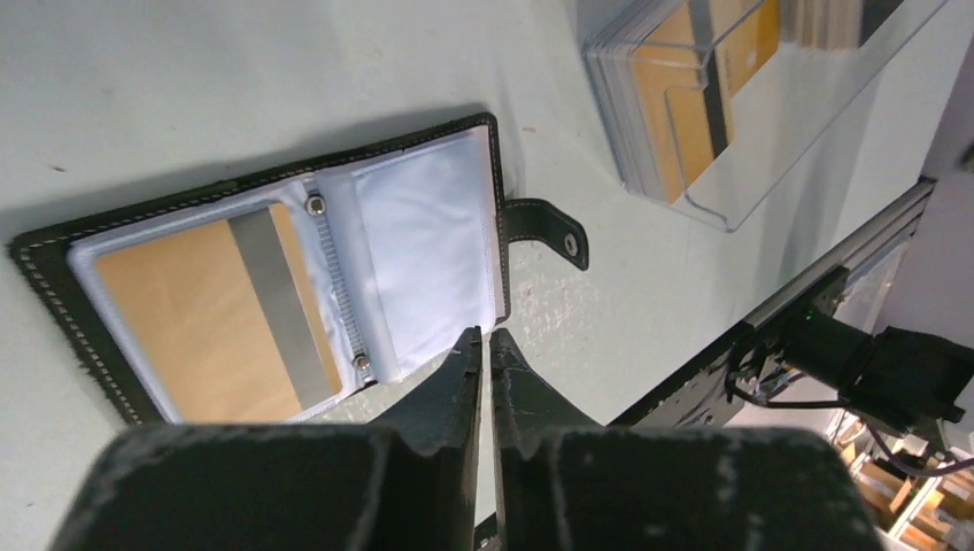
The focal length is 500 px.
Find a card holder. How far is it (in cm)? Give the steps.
Pixel: (259, 293)
Edges: (75, 349), (572, 219)
Span in pixels = √((572 - 75)² + (349 - 219)²) = 514 px
True span ≈ 17.6 cm
Depth = focal length · true span / span in pixels = 500 · 17.6 / 514 = 17.1 cm
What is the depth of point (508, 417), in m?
0.081
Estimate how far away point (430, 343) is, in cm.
21.9
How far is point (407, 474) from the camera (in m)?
0.037
